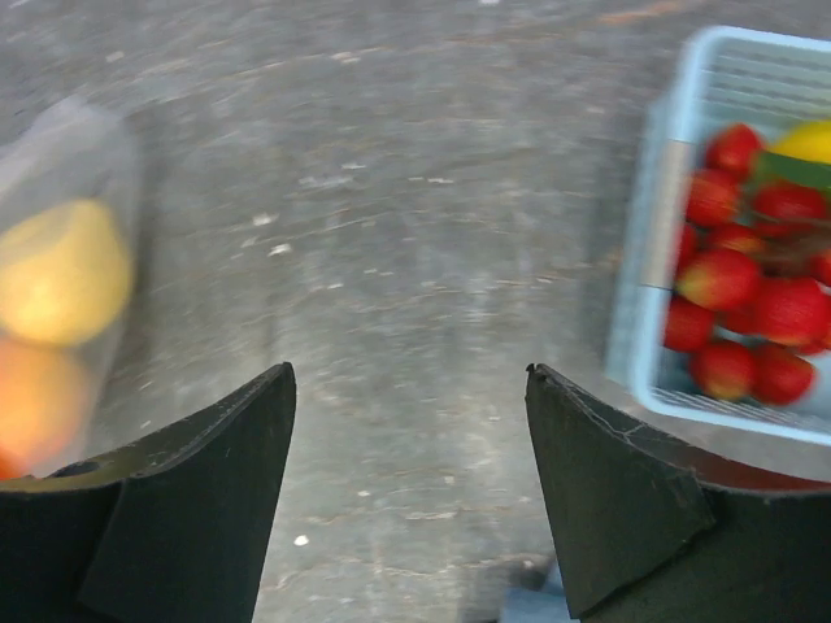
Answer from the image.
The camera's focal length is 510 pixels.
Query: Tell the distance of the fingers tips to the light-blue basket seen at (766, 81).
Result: approximately 11.8 inches
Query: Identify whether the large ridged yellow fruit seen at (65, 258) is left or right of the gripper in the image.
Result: left
